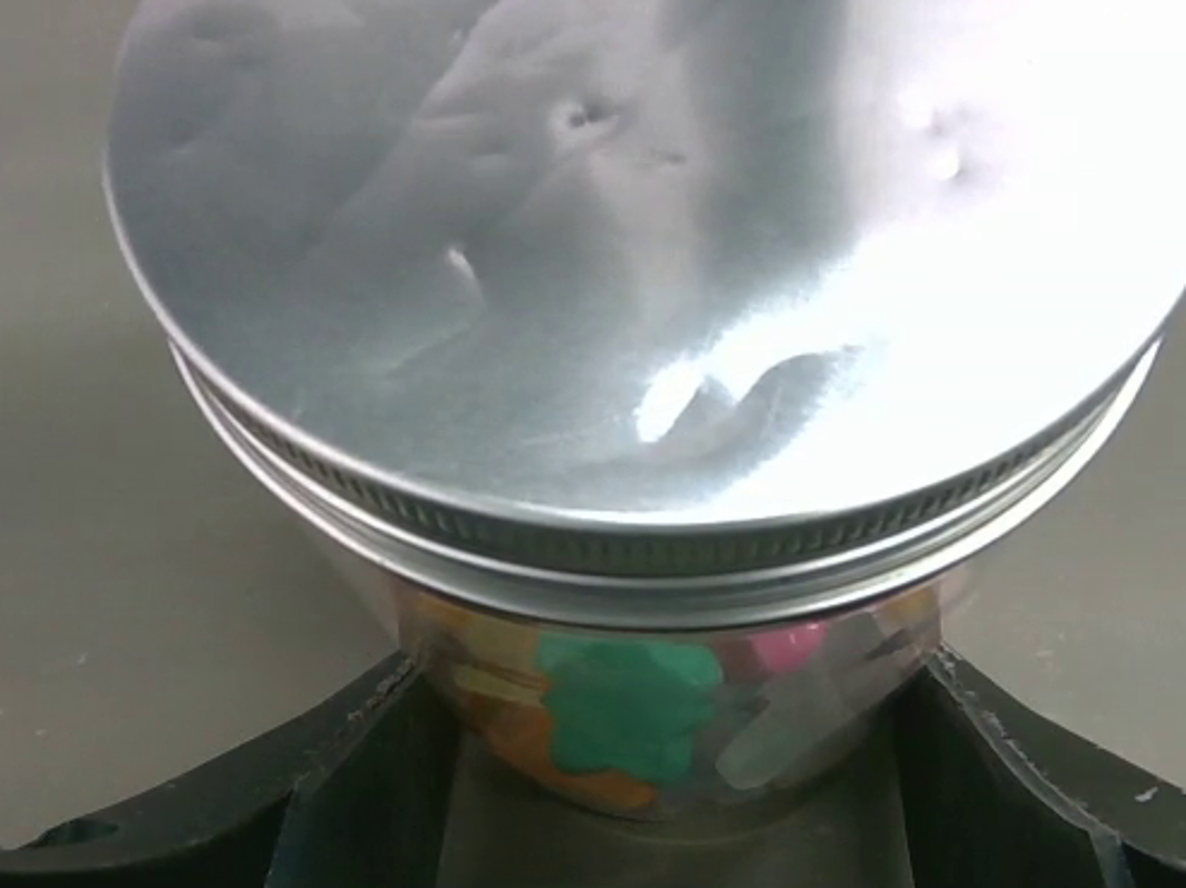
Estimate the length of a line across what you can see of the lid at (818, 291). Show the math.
Real span ≈ 6.8 cm
Opposite edges: (145, 291), (1182, 291)
Span in pixels = 1182 - 145 = 1037 px
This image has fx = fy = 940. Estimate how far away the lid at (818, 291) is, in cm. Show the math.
Depth = focal length · real span / span in pixels = 940 · 6.8 / 1037 = 6.2 cm
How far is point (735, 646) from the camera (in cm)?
7.1
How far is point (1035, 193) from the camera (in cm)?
6.3
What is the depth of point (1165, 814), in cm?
7.8
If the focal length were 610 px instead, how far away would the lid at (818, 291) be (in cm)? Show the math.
Depth = focal length · real span / span in pixels = 610 · 6.8 / 1037 = 4.0 cm
